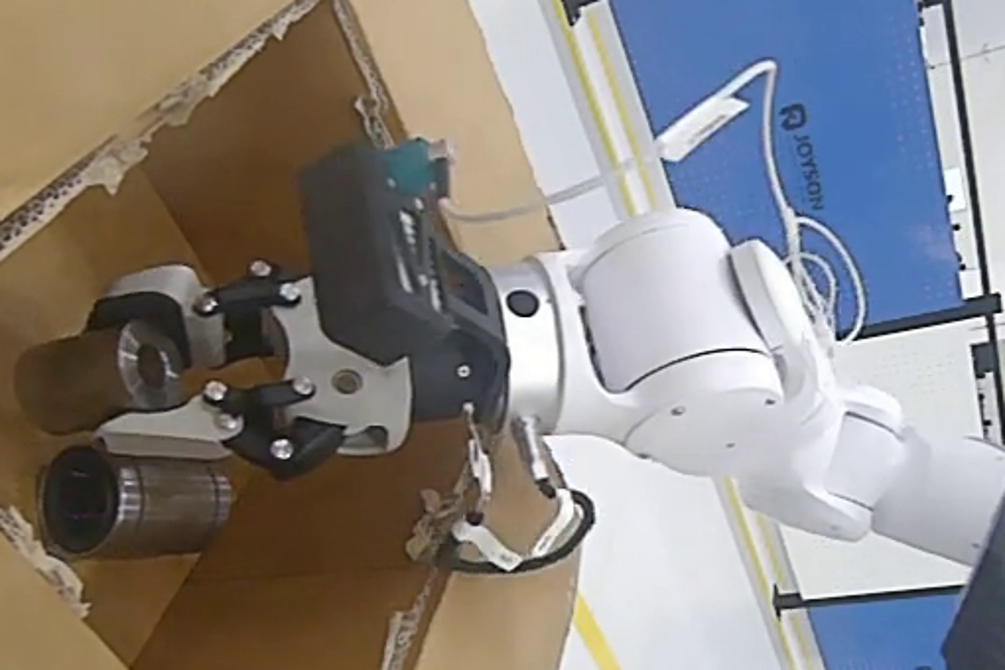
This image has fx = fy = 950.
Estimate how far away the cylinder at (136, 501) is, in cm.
39.9
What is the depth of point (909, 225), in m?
3.113
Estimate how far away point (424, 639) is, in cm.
40.6
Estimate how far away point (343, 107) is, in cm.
45.7
